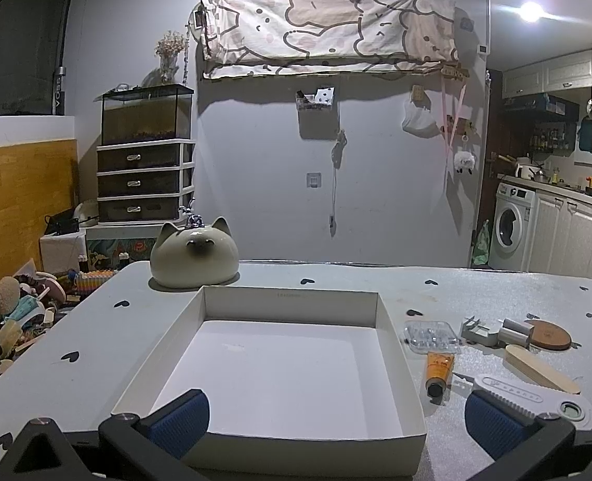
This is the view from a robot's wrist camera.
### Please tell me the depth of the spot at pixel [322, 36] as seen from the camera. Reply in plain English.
That's 1.33 metres.

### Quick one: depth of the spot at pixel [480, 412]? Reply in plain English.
Depth: 0.11 metres.

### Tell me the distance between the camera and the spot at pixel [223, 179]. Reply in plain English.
1.52 metres or so.

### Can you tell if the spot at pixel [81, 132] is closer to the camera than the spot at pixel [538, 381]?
nope

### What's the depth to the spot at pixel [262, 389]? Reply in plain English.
0.41 metres or so.

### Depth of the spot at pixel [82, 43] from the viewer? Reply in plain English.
Approximately 1.38 metres.

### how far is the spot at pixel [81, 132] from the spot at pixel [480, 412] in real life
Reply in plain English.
About 1.78 metres, straight-line.

